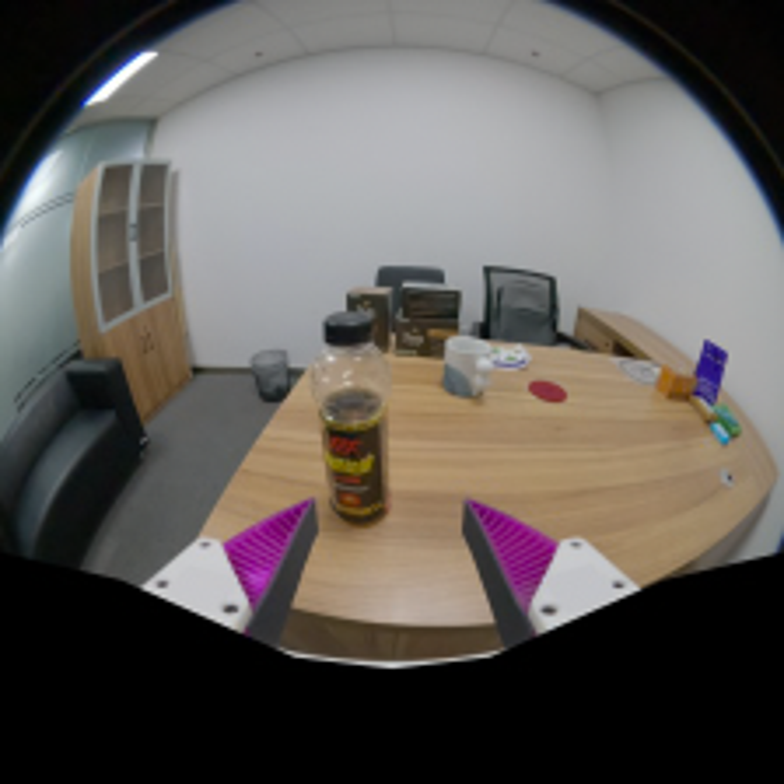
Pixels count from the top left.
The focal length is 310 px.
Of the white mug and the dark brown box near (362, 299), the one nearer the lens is the white mug.
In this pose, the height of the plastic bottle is 22.6cm.
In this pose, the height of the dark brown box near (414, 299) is 16.7cm.
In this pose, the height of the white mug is 9.0cm.
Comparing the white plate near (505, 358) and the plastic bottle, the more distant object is the white plate.
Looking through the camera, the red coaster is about 61.2cm away.
